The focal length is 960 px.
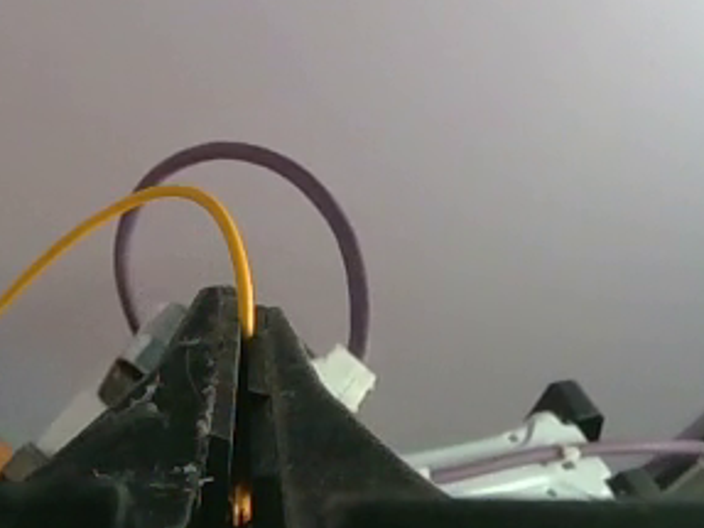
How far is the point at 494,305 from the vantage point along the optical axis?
2.931 feet

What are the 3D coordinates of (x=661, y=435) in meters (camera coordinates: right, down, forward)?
(0.288, 0.160, 0.953)

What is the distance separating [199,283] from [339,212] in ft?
0.493

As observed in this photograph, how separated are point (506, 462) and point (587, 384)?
440 mm

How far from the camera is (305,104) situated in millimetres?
809

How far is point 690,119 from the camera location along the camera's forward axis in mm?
818

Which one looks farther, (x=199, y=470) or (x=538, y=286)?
(x=538, y=286)

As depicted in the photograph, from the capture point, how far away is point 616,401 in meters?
0.936

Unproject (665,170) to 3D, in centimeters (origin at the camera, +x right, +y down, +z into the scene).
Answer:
(26.3, -8.0, 83.8)

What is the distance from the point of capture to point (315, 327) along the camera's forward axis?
0.902 metres

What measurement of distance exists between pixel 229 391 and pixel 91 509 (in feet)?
0.212

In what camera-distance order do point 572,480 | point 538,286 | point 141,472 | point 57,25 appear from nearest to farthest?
point 141,472
point 572,480
point 57,25
point 538,286

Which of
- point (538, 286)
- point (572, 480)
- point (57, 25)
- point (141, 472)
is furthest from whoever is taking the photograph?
point (538, 286)

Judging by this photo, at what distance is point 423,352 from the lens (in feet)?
2.998

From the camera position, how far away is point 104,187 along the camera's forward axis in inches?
33.14

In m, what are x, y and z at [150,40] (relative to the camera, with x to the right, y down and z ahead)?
(-0.170, -0.188, 0.784)

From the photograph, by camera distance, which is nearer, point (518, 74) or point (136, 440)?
point (136, 440)

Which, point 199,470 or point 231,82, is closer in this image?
point 199,470

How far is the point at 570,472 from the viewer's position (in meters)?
0.510

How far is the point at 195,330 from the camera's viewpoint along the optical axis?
12.3 centimetres

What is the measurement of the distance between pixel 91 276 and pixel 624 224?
0.479m

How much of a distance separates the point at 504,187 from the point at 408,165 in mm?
85

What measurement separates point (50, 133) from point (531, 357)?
48.3 cm
